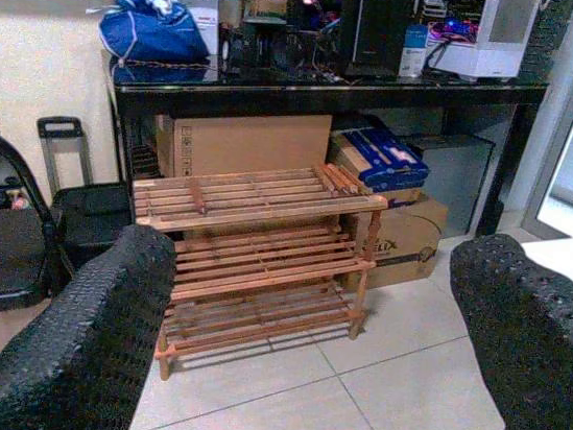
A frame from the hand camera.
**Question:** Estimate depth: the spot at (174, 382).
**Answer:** 103.4 centimeters

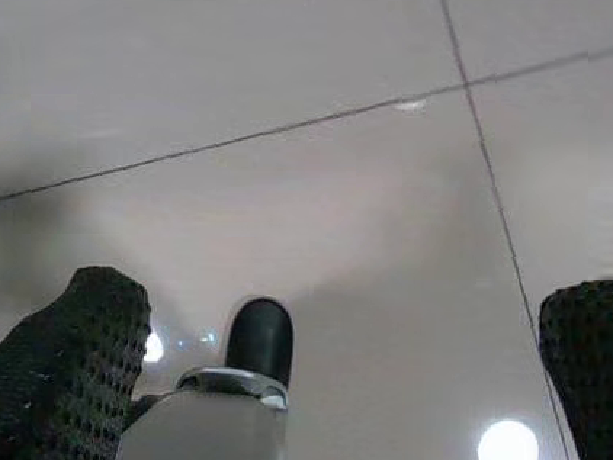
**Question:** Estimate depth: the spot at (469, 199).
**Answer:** 61.5 centimeters

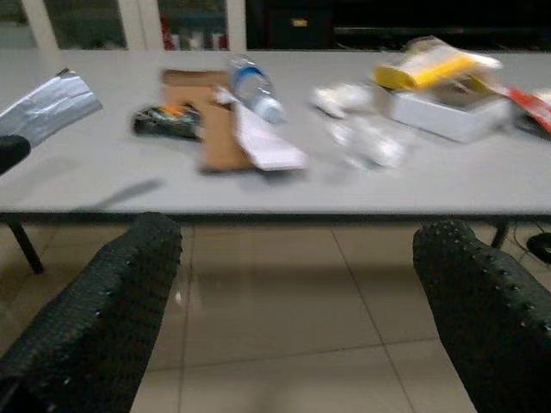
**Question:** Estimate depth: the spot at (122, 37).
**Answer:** 119.3 centimeters

